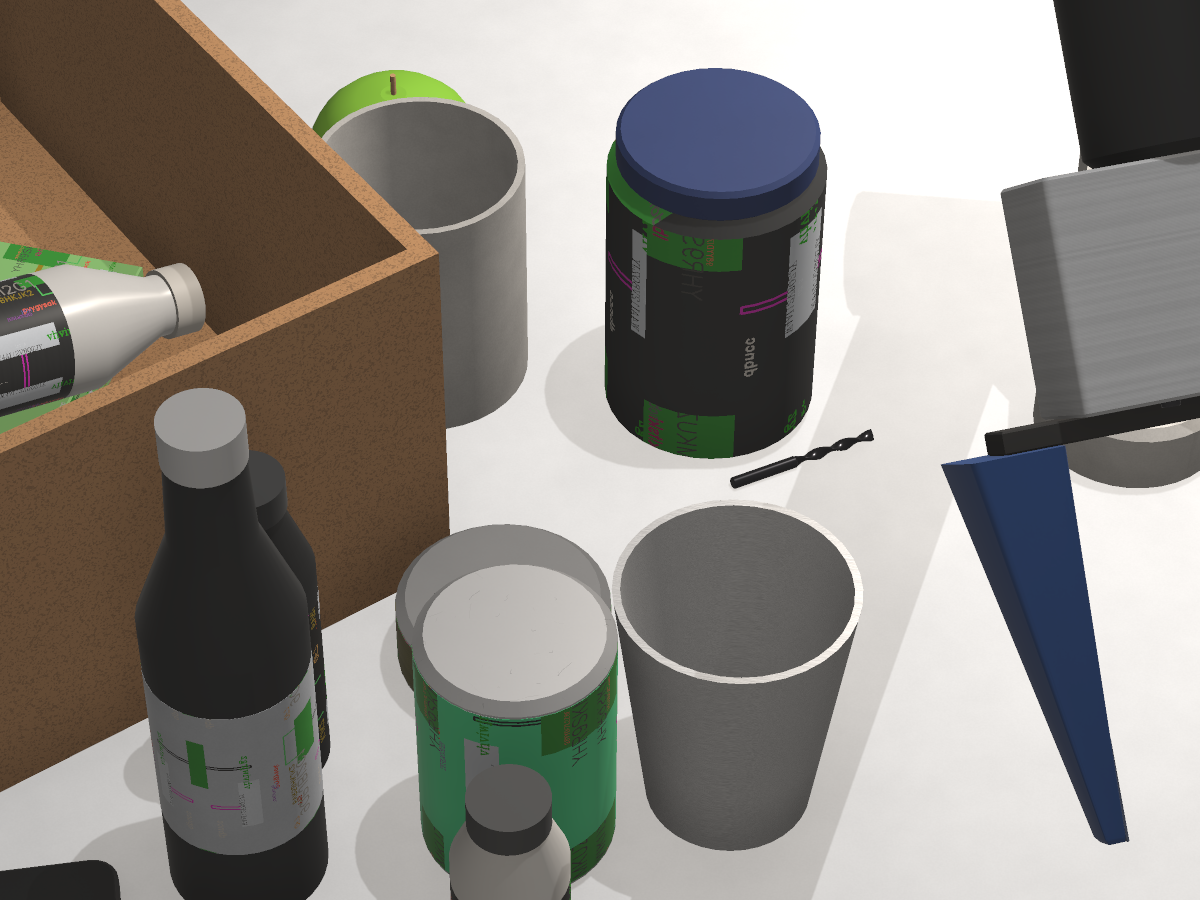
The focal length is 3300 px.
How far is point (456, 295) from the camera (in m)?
1.358
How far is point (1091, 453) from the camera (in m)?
1.374
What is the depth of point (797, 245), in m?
1.323
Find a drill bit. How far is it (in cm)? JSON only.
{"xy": [797, 460], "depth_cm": 139.2}
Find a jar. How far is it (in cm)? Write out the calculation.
Location: (713, 262)
Opposite edges: (713, 458), (717, 68)
Span in the image = sqrt((717 - 713)^2 + (458 - 68)^2) = 390 px
Physical span: about 16.4 cm
Distance from the camera = focal length * physical span / span in the image = 3300 * 16.4 / 390 = 138.8 cm
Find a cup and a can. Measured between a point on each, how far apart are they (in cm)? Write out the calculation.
Cup: pixel (739, 624), depth: about 125.7 cm
Can: pixel (518, 700), depth: about 115.6 cm
Gap in the image plane: about 8.5 cm
Depth gap = 125.7 - 115.6 = 10.1 cm
Total distance = sqrt(gap in the image plane^2 + depth gap^2) = sqrt(8.5^2 + 10.1^2) = 13.2 cm
